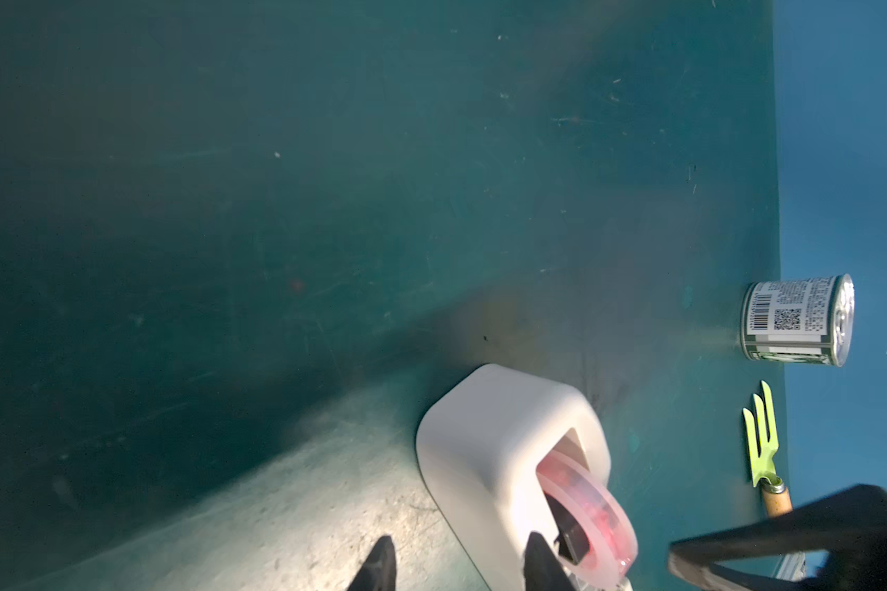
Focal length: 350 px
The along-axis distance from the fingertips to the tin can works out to two hundred seven millimetres.
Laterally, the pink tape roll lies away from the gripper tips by forty millimetres to the right.
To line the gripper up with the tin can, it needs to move two hundred eighty-nine millimetres to the right.
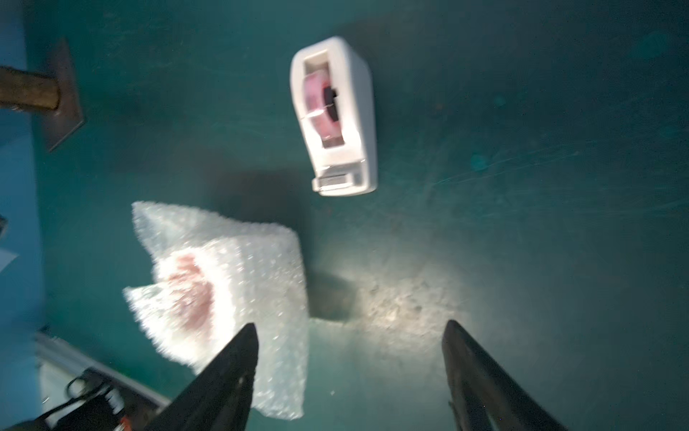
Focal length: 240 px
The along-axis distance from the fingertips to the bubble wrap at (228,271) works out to eighty-eight millimetres.
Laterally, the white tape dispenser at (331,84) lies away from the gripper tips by eleven millimetres to the left.
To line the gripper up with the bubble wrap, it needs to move ninety-three millimetres to the left.
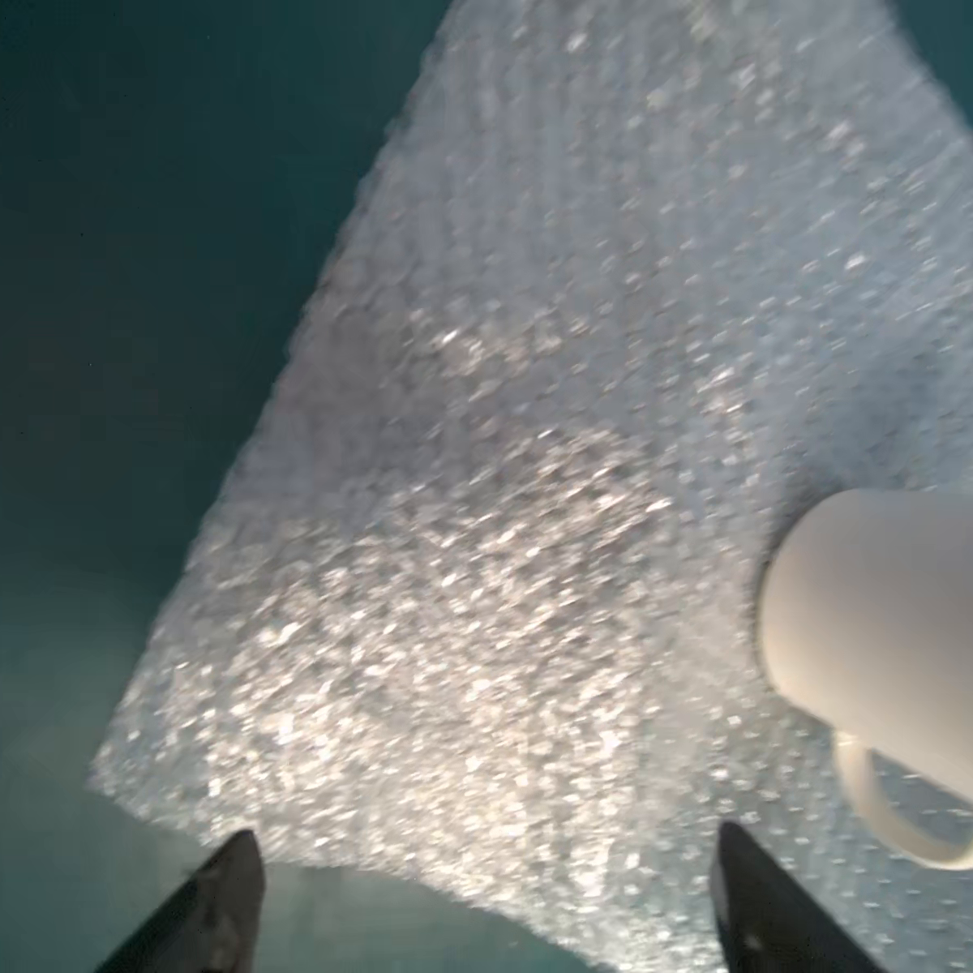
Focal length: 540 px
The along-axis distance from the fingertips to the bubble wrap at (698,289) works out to one hundred nineteen millimetres.
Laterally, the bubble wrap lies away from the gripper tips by sixty-six millimetres to the right.
